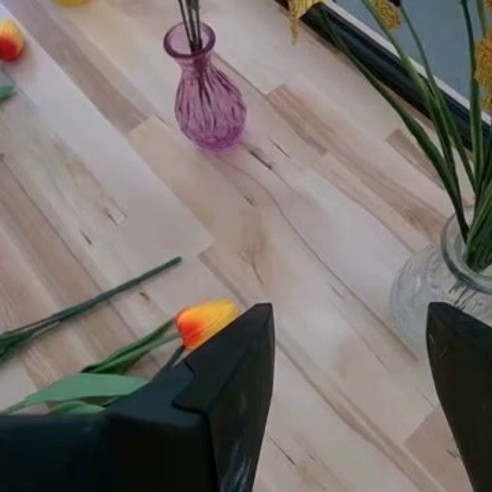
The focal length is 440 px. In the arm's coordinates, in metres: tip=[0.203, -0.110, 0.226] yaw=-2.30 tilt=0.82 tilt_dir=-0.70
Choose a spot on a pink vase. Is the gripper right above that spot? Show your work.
Pink vase: at (205, 100)
Spot straight below the gripper: (334, 417)
Gap right in the picture ≈ -0.101 m
Gap up in the picture ≈ 0.236 m
Picture right, in the arm's axes = (cos(yaw), sin(yaw)) = (cos(-2.30), sin(-2.30)) = (-0.666, -0.746)
Picture up, in the arm's axes = (-sin(yaw), cos(yaw)) = (0.746, -0.666)
Move = gap right * picture right + gap up * picture up = -0.101 * (-0.666, -0.746) + 0.236 * (0.746, -0.666) = (0.243, -0.082) m
Target = tip + move = (0.203, -0.110) + (0.243, -0.082) = (0.446, -0.192) m
Distance to move = sqrt(0.243^2 + (-0.082)^2) = 0.256 m
Lined up (within 0.02 m)? 0.256 >= 0.02, so no
